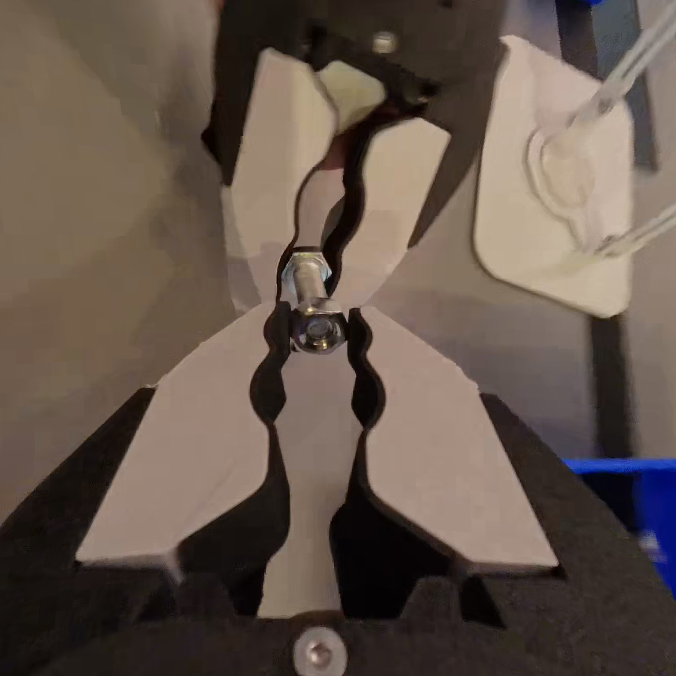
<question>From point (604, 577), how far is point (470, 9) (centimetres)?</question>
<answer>15.6</answer>
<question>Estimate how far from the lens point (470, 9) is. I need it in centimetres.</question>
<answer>14.2</answer>
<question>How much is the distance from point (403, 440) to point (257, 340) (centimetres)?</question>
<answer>4.4</answer>
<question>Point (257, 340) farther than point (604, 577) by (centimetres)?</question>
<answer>4.5</answer>
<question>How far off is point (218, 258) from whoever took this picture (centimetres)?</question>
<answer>26.8</answer>
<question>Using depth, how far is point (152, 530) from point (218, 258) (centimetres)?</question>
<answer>22.3</answer>
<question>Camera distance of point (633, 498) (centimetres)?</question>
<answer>27.1</answer>
